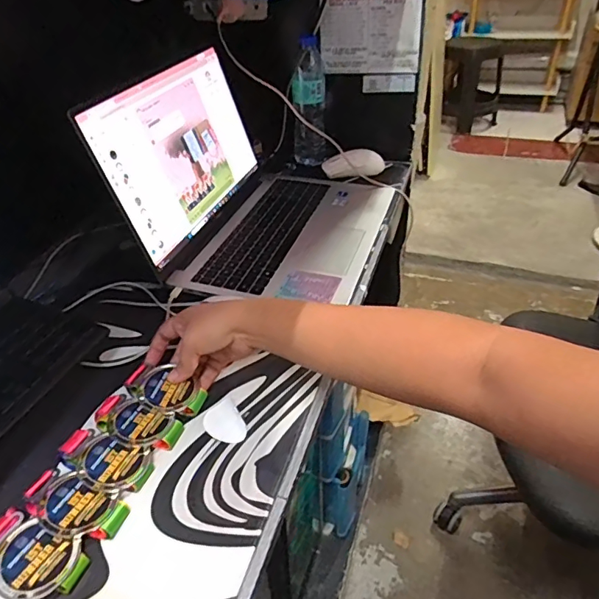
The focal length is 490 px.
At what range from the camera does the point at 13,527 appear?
1.294ft

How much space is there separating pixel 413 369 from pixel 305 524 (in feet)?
2.276

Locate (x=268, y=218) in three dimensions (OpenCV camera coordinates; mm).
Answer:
(-49, -130, 776)

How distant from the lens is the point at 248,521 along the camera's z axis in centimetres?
41.6

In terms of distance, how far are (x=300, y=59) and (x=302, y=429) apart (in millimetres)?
657

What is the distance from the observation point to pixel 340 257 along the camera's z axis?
672mm

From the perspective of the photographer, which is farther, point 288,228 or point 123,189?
point 288,228

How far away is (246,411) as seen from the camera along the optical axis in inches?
19.52

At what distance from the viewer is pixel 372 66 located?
0.849m

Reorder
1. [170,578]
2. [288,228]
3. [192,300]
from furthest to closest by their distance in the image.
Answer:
[288,228], [192,300], [170,578]

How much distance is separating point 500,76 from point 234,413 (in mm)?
2646

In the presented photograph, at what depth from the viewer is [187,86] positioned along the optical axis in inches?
28.55

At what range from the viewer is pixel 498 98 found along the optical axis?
2546 millimetres

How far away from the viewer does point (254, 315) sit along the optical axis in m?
0.471

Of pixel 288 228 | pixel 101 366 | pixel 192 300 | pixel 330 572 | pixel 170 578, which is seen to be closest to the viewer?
pixel 170 578

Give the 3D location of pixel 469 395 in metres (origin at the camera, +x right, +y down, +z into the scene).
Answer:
(0.129, 0.073, 0.382)

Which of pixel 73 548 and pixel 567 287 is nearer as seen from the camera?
pixel 73 548

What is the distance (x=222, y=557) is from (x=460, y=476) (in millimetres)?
891

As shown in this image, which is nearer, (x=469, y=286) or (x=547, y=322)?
(x=547, y=322)

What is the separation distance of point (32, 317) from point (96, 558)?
0.308 meters

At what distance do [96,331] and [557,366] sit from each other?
0.484m

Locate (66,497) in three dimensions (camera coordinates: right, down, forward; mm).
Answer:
(-197, 167, 414)

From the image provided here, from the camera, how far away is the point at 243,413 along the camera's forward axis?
49.3 cm
